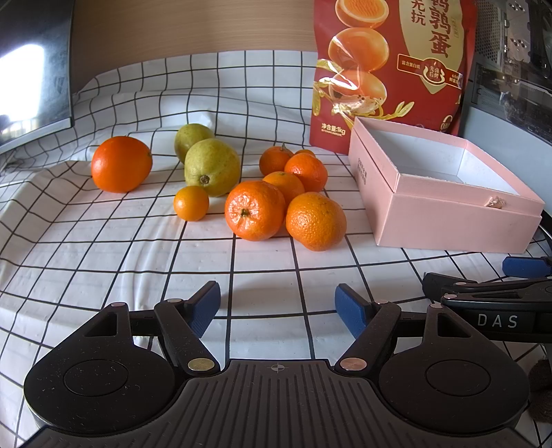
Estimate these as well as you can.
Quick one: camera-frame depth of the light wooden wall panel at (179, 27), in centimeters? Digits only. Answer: 31.9
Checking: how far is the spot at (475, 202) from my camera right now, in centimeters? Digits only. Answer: 16.8
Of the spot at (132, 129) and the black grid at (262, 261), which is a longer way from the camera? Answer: spot at (132, 129)
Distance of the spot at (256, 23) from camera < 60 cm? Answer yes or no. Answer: Yes.
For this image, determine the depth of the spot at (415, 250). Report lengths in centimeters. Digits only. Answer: 20.3
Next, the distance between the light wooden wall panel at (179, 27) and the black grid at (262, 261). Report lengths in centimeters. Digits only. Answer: 41.9
